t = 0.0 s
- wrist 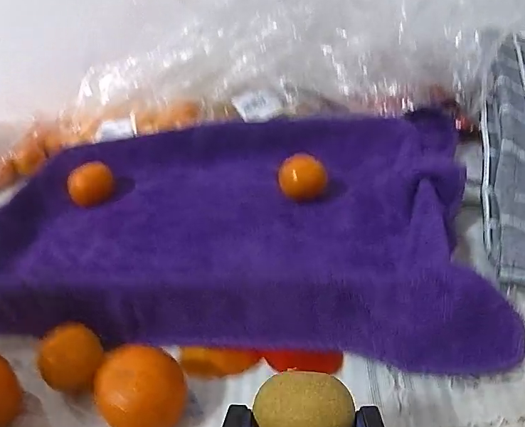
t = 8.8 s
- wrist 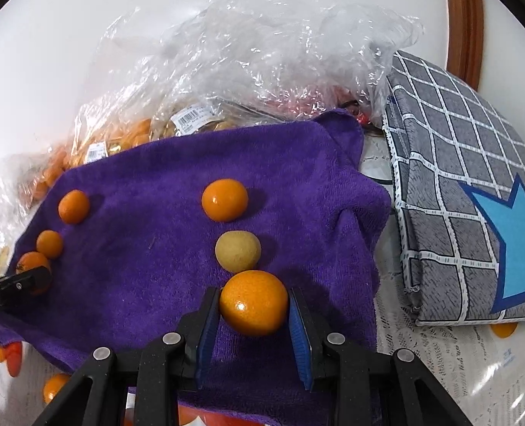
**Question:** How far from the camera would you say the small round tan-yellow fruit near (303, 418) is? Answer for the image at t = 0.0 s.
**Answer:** 102 millimetres.

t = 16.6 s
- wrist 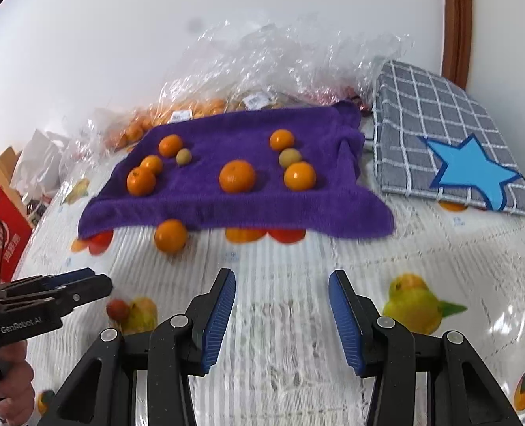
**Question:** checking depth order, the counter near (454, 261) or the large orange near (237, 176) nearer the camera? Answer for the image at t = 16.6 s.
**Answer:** The counter.

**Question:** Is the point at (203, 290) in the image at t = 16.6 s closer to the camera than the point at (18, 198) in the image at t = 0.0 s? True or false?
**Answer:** True.

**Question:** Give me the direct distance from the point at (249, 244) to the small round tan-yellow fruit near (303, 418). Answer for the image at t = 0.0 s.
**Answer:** 179 millimetres.

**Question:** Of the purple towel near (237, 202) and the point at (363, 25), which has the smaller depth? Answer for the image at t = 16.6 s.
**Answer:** The purple towel near (237, 202).

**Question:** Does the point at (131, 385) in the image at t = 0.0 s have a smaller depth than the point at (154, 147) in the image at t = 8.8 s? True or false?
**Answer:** True.

